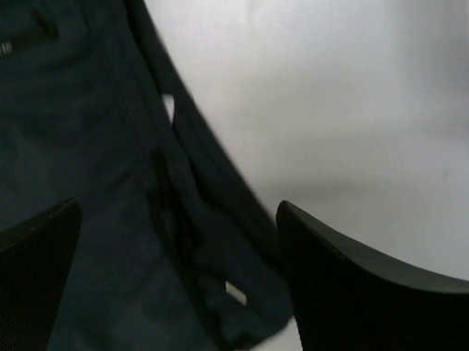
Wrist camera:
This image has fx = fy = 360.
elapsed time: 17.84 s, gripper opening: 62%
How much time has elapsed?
17.84 s
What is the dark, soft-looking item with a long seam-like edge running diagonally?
It looks like a piece of dark fabric, possibly a garment.
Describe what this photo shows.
A dark piece of fabric, possibly clothing, lies on a pale, plain surface. Two black gripper fingers reach in from the lower left and lower right. The picture is dim and a little blurry.
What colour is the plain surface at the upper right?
It is light grey.
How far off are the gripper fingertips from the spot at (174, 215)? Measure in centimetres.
17
